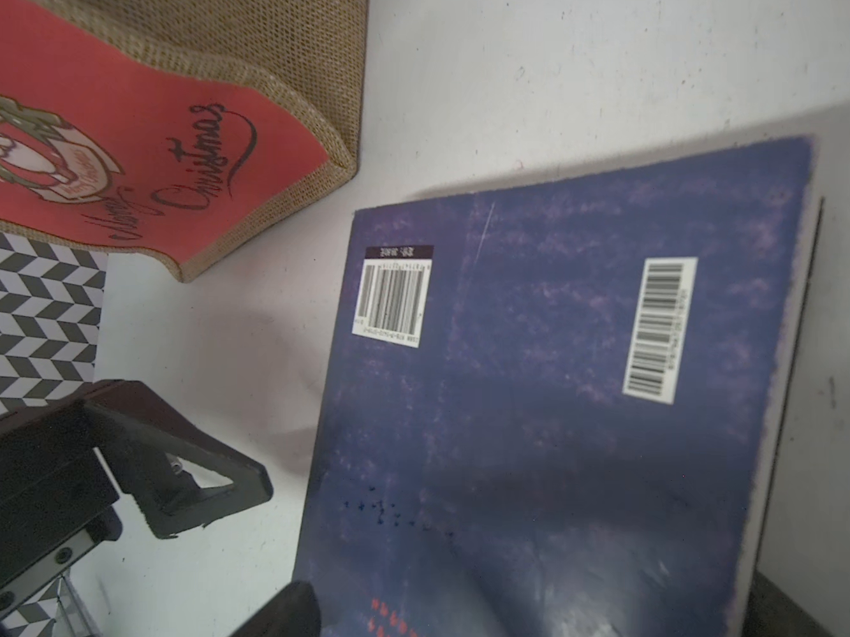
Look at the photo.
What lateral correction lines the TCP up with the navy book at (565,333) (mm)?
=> right by 19 mm
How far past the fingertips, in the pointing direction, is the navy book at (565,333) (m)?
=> 0.026 m
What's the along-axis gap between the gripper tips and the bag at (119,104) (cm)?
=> 12.9 cm
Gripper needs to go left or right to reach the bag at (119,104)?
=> left
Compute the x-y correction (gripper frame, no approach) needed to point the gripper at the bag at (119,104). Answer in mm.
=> left by 145 mm / up by 94 mm
